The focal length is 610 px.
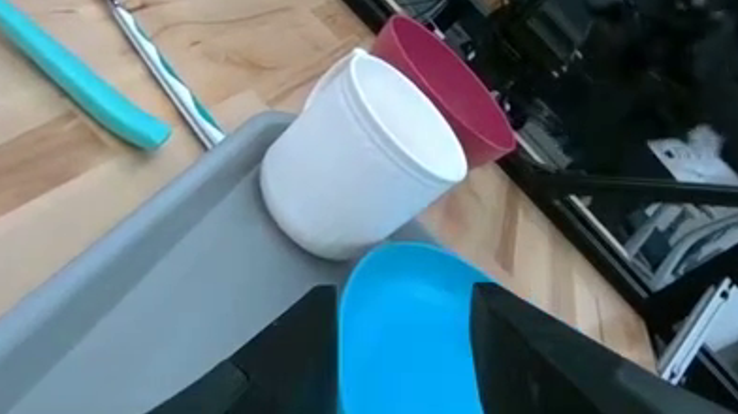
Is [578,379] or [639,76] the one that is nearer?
[578,379]

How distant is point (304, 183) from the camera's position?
12.38 inches

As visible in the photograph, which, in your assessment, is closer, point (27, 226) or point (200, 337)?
point (27, 226)

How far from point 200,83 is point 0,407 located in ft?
0.780

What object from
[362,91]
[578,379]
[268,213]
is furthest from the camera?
[268,213]

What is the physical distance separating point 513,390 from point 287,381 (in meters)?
0.035

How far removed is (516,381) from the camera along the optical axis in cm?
8.5

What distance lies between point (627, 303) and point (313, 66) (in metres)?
0.497

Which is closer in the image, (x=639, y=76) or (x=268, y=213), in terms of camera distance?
(x=268, y=213)

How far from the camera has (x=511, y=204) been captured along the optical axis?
0.669 m

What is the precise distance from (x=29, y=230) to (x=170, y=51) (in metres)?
0.179

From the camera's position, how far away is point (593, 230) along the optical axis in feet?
2.524

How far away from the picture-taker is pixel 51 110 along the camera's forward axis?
274mm

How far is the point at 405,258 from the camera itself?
35.2 centimetres

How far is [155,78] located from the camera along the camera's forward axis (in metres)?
0.345

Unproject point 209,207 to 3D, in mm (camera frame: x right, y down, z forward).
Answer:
(-80, 0, 304)

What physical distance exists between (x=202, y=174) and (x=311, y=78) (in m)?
0.234

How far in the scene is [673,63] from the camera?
0.390 m

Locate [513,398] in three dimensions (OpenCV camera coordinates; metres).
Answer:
(0.020, 0.027, 0.087)

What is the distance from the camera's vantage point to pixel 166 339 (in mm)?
241

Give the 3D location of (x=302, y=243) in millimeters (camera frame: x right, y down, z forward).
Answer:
(-36, 20, 330)

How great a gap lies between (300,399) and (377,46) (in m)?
0.434

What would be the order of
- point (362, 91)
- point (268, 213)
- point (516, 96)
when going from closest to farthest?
point (362, 91) → point (268, 213) → point (516, 96)
